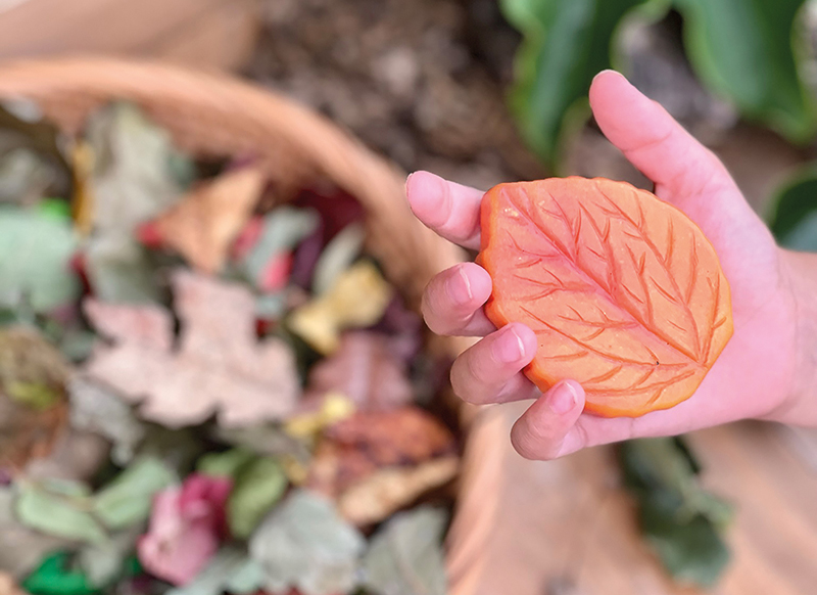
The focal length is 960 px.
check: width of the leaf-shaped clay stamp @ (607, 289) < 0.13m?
yes
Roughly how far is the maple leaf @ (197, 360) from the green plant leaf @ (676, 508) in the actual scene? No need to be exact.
18cm
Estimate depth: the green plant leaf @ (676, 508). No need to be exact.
34cm
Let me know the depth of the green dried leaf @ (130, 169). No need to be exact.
34cm
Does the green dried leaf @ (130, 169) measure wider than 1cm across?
yes
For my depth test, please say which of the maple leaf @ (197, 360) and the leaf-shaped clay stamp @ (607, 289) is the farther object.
the maple leaf
